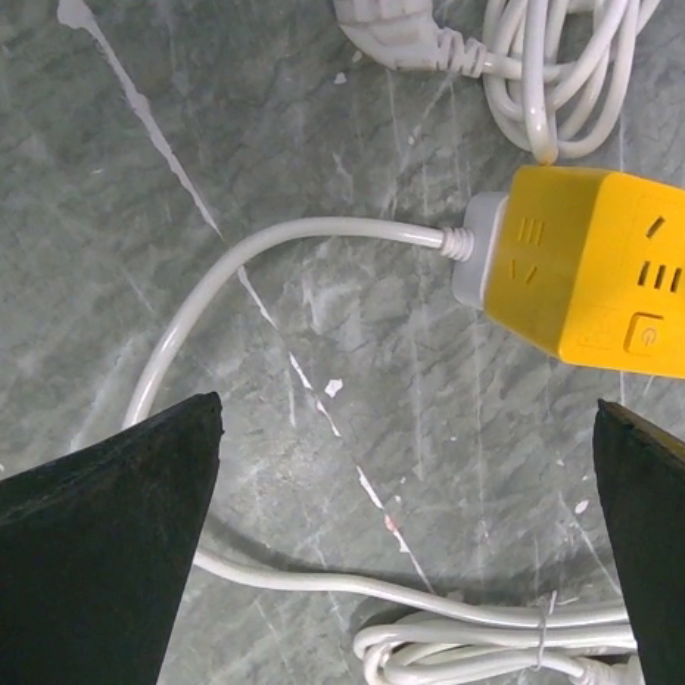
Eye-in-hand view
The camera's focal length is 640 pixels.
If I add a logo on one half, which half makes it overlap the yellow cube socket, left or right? right
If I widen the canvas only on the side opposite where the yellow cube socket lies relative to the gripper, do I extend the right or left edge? left
